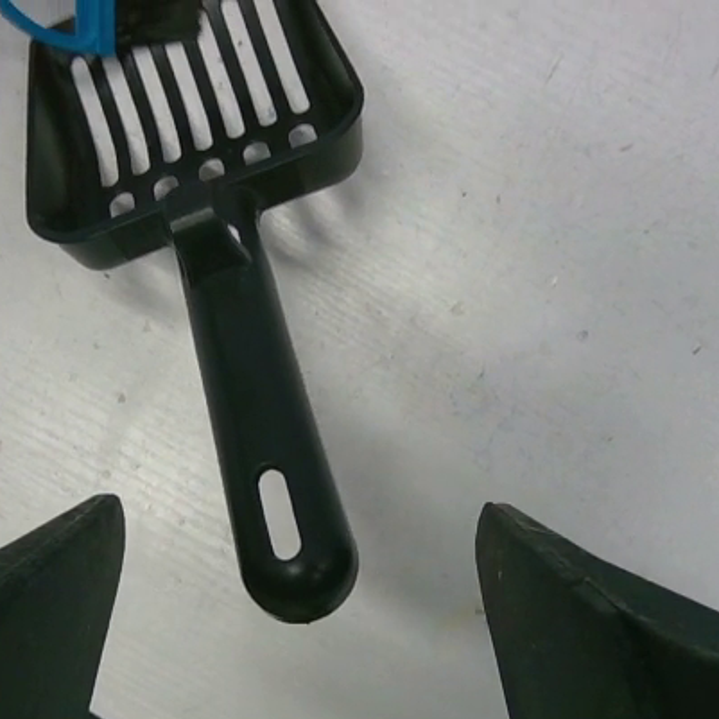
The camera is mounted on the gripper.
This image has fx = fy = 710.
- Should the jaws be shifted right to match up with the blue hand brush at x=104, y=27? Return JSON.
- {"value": false}
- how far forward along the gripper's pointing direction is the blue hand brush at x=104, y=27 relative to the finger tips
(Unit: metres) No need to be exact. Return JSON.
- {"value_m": 0.18}
